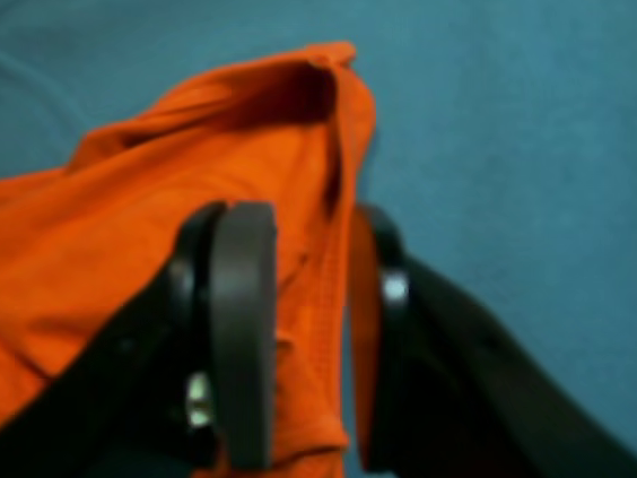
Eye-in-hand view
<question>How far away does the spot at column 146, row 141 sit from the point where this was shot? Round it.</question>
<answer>Roughly 20 centimetres from the viewpoint.</answer>
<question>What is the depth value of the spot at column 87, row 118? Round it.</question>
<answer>Approximately 24 centimetres.</answer>
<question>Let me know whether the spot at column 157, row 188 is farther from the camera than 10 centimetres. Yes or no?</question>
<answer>yes</answer>
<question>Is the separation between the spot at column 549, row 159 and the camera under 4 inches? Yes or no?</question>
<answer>no</answer>
